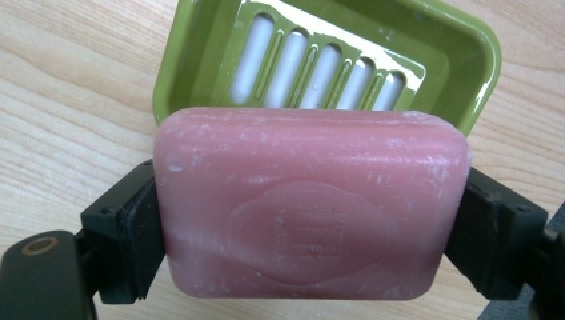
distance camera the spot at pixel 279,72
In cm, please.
13.5 centimeters

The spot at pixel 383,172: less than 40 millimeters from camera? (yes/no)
No

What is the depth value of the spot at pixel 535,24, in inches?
5.8 inches

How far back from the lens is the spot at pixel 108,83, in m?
0.143 meters

